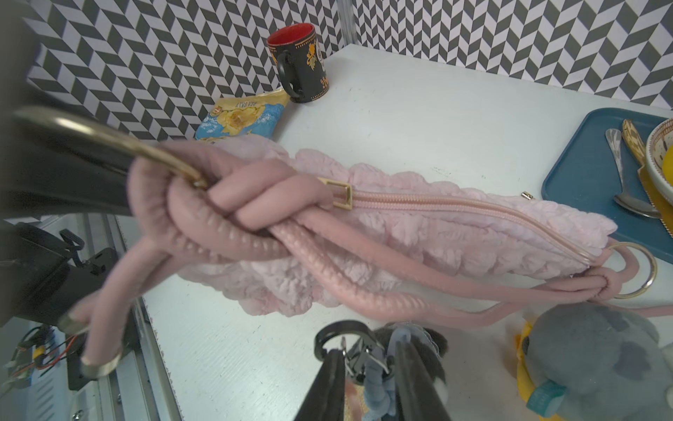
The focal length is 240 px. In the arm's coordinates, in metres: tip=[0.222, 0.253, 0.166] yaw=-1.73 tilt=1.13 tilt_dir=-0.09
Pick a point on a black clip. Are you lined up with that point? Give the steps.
Black clip: pixel (358, 354)
Spot straight below the gripper: (379, 387)
Error right in the picture ≈ 0.000 m
Error up in the picture ≈ -0.001 m
Picture right, in the arm's axes = (cos(yaw), sin(yaw)) = (cos(-1.73), sin(-1.73)) = (-0.159, -0.987)
Picture up, in the arm's axes = (-sin(yaw), cos(yaw)) = (0.987, -0.159)
Move = error right × picture right + error up × picture up = 0.000 × (-0.159, -0.987) + (-0.001) × (0.987, -0.159) = (-0.001, 0.000) m
Goal = tip + move = (0.222, 0.253) + (-0.001, 0.000) = (0.221, 0.253) m
Distance to move = √((-0.001)² + 0.000²) = 0.001 m
Lined up (within 0.02 m)? 0.001 < 0.02, so yes
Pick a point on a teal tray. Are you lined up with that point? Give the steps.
Teal tray: pixel (583, 185)
Spot straight below the gripper: (379, 387)
Error right in the picture ≈ 0.271 m
Error up in the picture ≈ 0.194 m
Picture right, in the arm's axes = (cos(yaw), sin(yaw)) = (cos(-1.73), sin(-1.73)) = (-0.159, -0.987)
Picture up, in the arm's axes = (-sin(yaw), cos(yaw)) = (0.987, -0.159)
Move = error right × picture right + error up × picture up = 0.271 × (-0.159, -0.987) + 0.194 × (0.987, -0.159) = (0.148, -0.298) m
Goal = tip + move = (0.222, 0.253) + (0.148, -0.298) = (0.370, -0.045) m
Distance to move = √(0.148² + (-0.298)²) = 0.333 m
Lined up (within 0.02 m)? 0.333 ≥ 0.02, so no
